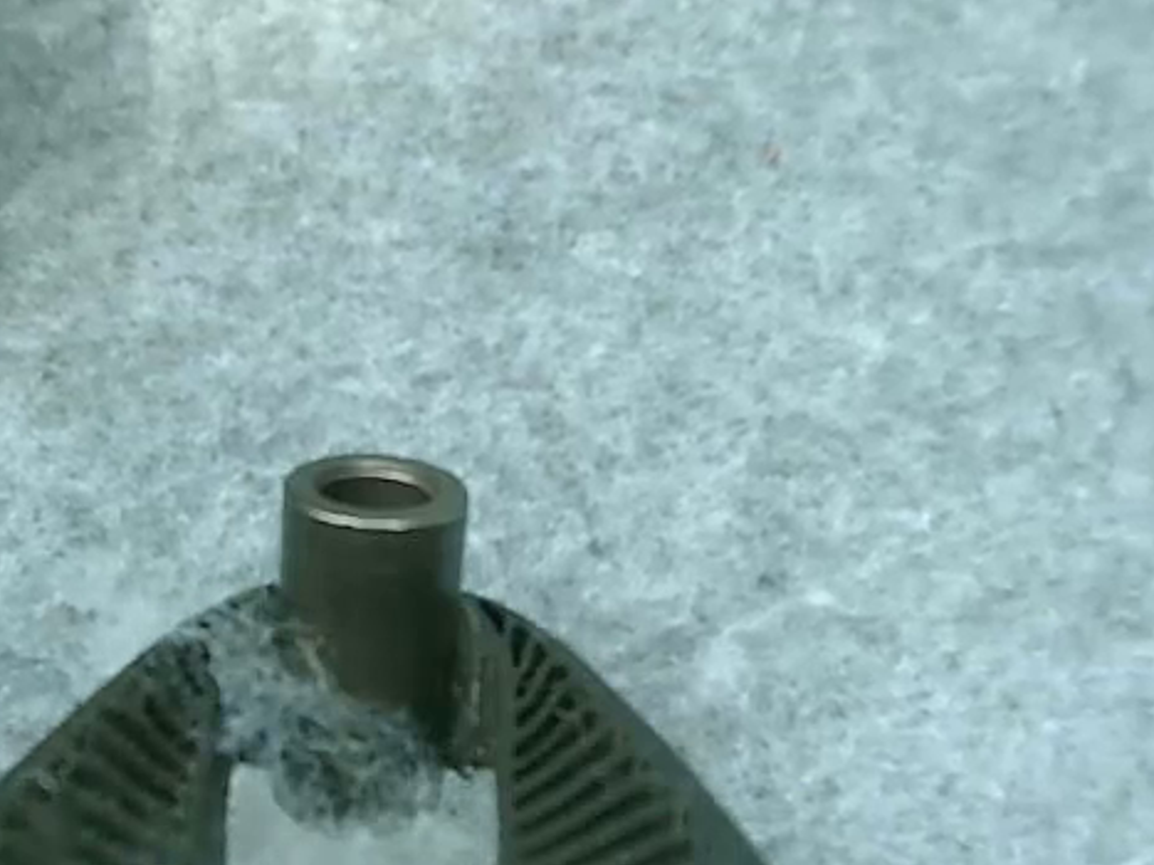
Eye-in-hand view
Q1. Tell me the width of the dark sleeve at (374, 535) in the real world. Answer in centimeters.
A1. 1.7 cm.

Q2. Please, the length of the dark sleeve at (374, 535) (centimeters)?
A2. 2.5 cm.

